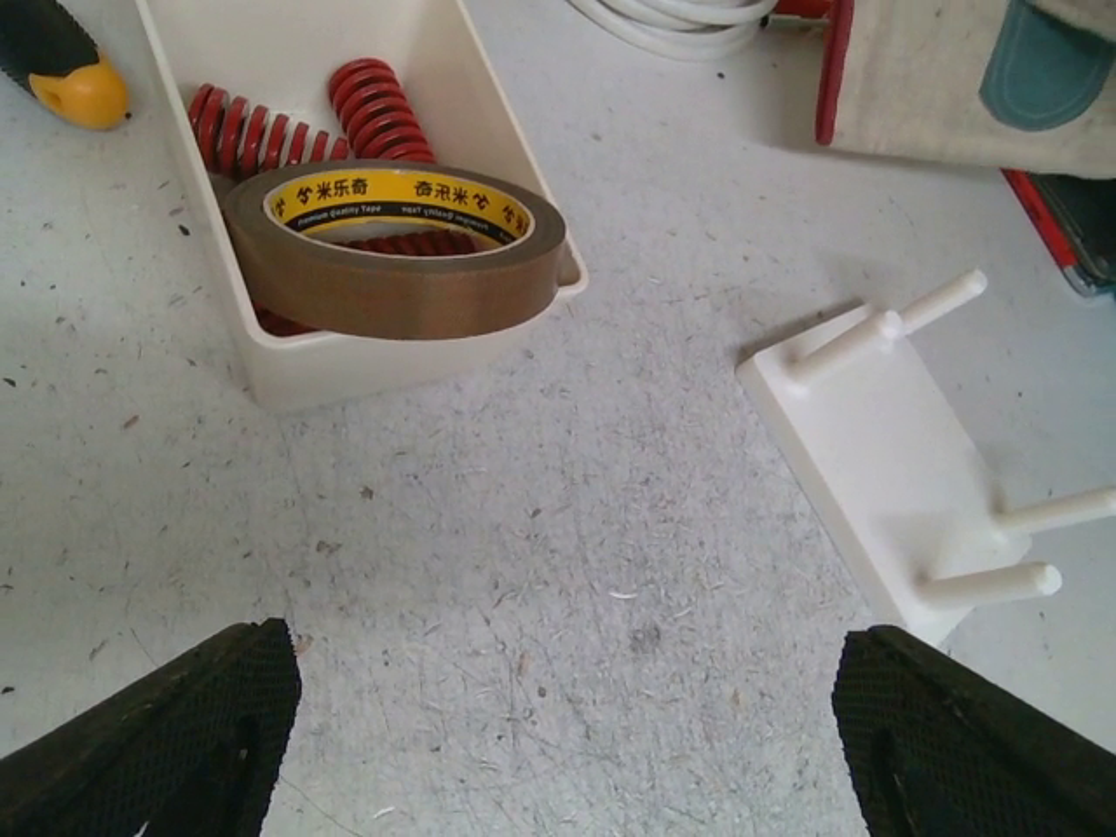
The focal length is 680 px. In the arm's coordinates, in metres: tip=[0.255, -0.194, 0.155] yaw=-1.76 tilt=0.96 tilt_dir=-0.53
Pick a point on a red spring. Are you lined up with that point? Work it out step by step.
Red spring: pixel (241, 143)
Going straight down, the gripper lands at: (379, 709)
Error right in the image ≈ -0.076 m
Error up in the image ≈ 0.186 m
Image right, in the arm's axes = (cos(yaw), sin(yaw)) = (cos(-1.76), sin(-1.76)) = (-0.188, -0.982)
Image up, in the arm's axes = (-sin(yaw), cos(yaw)) = (0.982, -0.188)
Move = error right × image right + error up × image up = -0.076 × (-0.188, -0.982) + 0.186 × (0.982, -0.188) = (0.197, 0.040) m
Target = tip + move = (0.255, -0.194) + (0.197, 0.040) = (0.452, -0.154) m
Length of the move = √(0.197² + 0.040²) = 0.201 m
Lined up (within 0.02 m)? 0.201 ≥ 0.02, so no
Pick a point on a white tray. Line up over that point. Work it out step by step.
White tray: pixel (272, 53)
Going straight down, the gripper lands at: (379, 709)
Error right in the image ≈ -0.073 m
Error up in the image ≈ 0.226 m
Image right, in the arm's axes = (cos(yaw), sin(yaw)) = (cos(-1.76), sin(-1.76)) = (-0.188, -0.982)
Image up, in the arm's axes = (-sin(yaw), cos(yaw)) = (0.982, -0.188)
Move = error right × image right + error up × image up = -0.073 × (-0.188, -0.982) + 0.226 × (0.982, -0.188) = (0.236, 0.029) m
Target = tip + move = (0.255, -0.194) + (0.236, 0.029) = (0.491, -0.165) m
Length of the move = √(0.236² + 0.029²) = 0.238 m
Lined up already (within 0.02 m)? 0.238 ≥ 0.02, so no
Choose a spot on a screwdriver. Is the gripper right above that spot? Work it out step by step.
Screwdriver: pixel (47, 53)
Going straight down, the gripper lands at: (379, 709)
Error right in the image ≈ -0.136 m
Error up in the image ≈ 0.197 m
Image right, in the arm's axes = (cos(yaw), sin(yaw)) = (cos(-1.76), sin(-1.76)) = (-0.188, -0.982)
Image up, in the arm's axes = (-sin(yaw), cos(yaw)) = (0.982, -0.188)
Move = error right × image right + error up × image up = -0.136 × (-0.188, -0.982) + 0.197 × (0.982, -0.188) = (0.219, 0.097) m
Target = tip + move = (0.255, -0.194) + (0.219, 0.097) = (0.474, -0.097) m
Length of the move = √(0.219² + 0.097²) = 0.240 m
Lined up (within 0.02 m)? 0.240 ≥ 0.02, so no
